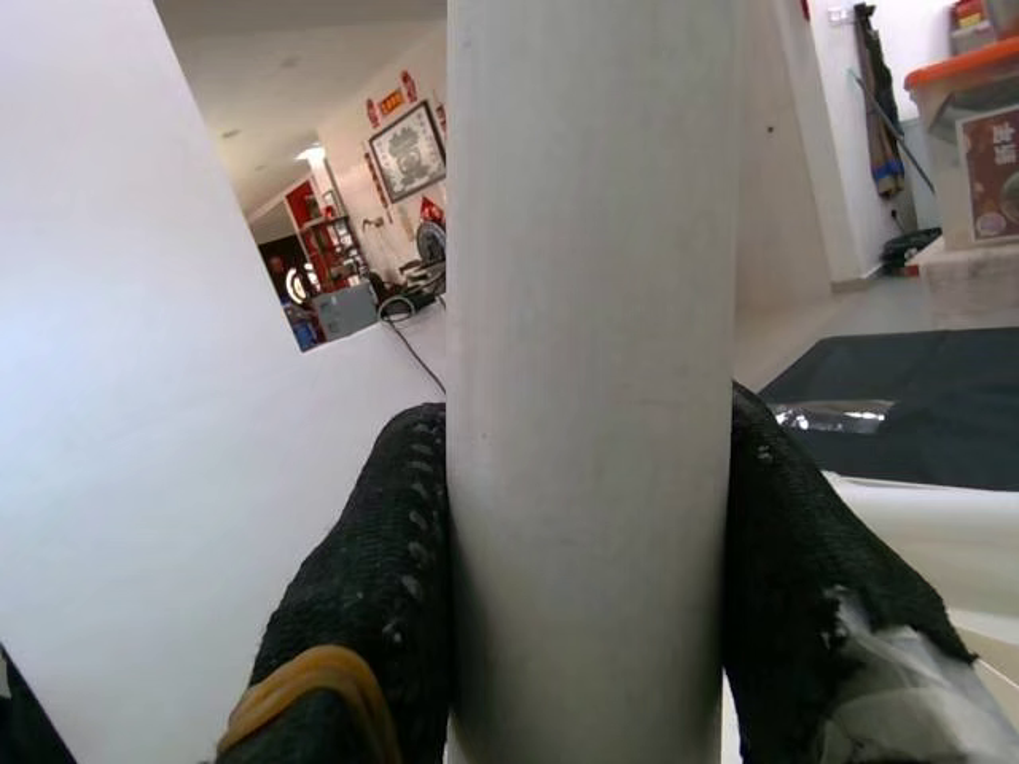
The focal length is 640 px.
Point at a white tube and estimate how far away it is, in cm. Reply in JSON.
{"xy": [593, 110], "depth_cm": 5.8}
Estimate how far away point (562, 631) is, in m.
0.07
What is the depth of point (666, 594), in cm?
6.6
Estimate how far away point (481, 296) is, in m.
0.07
